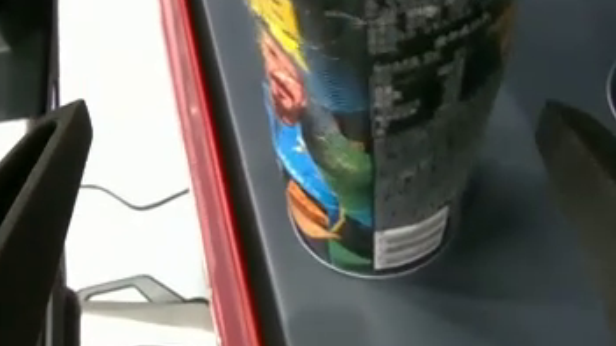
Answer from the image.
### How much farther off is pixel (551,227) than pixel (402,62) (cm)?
11.7 centimetres

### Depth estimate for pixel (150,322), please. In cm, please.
97.1 centimetres

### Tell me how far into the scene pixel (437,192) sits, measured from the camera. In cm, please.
17.2 centimetres

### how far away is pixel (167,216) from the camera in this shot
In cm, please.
130.3 centimetres

